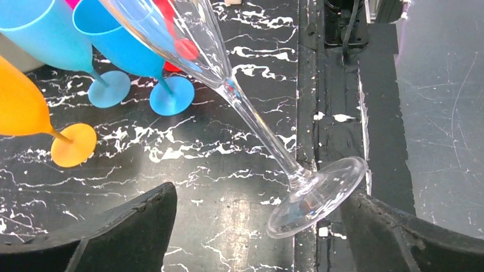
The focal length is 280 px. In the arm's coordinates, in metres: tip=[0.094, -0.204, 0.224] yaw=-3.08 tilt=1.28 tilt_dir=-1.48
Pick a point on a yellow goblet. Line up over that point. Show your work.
Yellow goblet: pixel (23, 119)
Spot straight below the gripper: (273, 236)
Gap right in the image ≈ -0.287 m
Gap up in the image ≈ 0.121 m
Image right, in the arm's axes = (cos(yaw), sin(yaw)) = (cos(-3.08), sin(-3.08)) = (-0.998, -0.062)
Image up, in the arm's axes = (-sin(yaw), cos(yaw)) = (0.062, -0.998)
Move = gap right × image right + gap up × image up = -0.287 × (-0.998, -0.062) + 0.121 × (0.062, -0.998) = (0.294, -0.103) m
Goal = tip + move = (0.094, -0.204) + (0.294, -0.103) = (0.388, -0.307) m
Length of the move = √(0.294² + (-0.103)²) = 0.312 m
Lined up before moving (within 0.02 m)? 0.312 ≥ 0.02, so no
